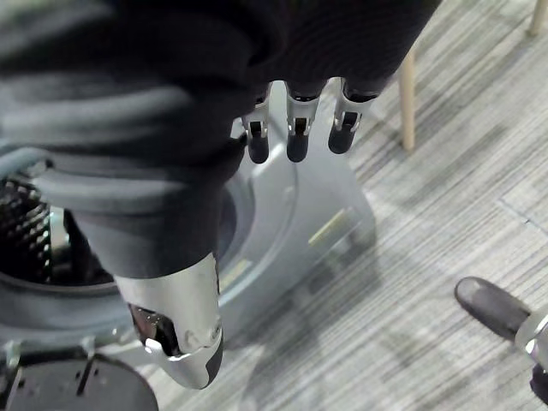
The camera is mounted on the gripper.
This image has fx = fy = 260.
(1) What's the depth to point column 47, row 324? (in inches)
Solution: 13 in
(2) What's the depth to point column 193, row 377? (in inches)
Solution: 3 in
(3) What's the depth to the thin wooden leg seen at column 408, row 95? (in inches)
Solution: 19 in
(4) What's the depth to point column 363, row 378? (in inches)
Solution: 21 in
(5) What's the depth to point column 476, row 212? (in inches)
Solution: 20 in
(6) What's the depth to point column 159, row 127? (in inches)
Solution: 2 in
